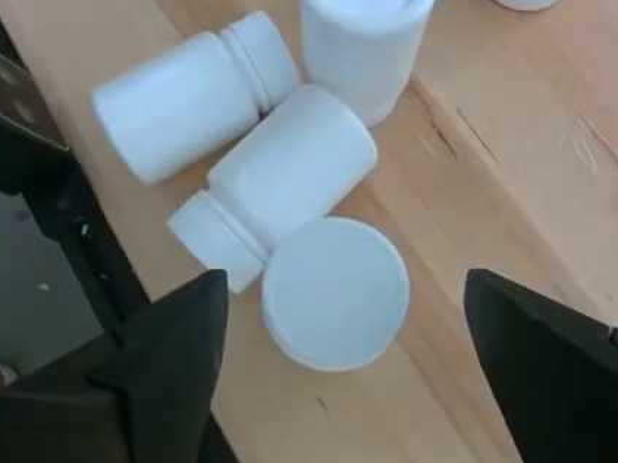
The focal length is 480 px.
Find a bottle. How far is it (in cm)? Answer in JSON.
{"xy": [187, 103], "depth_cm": 16.5}
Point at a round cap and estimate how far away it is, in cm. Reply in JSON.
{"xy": [216, 238], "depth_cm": 15.3}
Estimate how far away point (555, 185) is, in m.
0.190
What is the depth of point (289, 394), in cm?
17.5
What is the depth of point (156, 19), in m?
0.215
